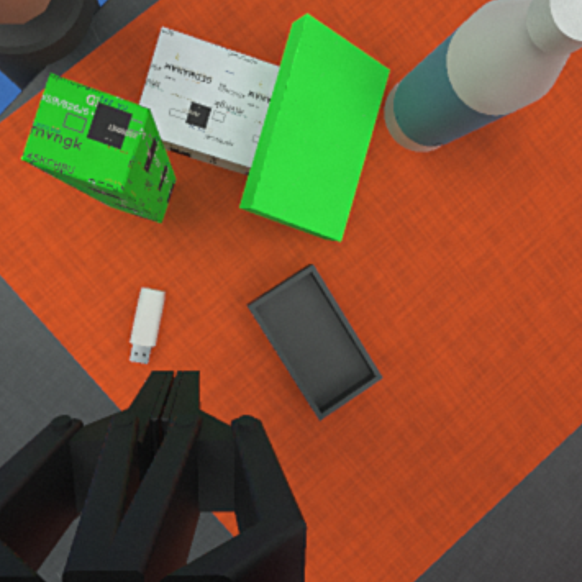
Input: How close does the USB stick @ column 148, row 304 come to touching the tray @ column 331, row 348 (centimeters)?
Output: 6 centimeters
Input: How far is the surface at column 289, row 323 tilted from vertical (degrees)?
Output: 90 deg
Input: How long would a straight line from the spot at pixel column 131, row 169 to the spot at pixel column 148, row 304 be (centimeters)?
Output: 14 centimeters
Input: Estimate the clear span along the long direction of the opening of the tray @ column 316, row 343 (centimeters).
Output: 9 centimeters
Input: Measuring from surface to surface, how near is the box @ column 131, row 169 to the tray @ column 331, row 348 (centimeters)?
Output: 8 centimeters
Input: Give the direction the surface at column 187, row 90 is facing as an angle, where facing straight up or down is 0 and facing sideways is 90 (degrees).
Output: 0 deg
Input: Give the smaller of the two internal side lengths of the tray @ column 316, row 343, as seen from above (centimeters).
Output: 5 centimeters
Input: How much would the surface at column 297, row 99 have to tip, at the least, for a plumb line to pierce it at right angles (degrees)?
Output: 23 deg
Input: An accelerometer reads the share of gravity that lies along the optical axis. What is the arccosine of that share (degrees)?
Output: 12 deg
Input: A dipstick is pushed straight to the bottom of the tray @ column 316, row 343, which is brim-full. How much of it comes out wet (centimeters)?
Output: 1 centimeter
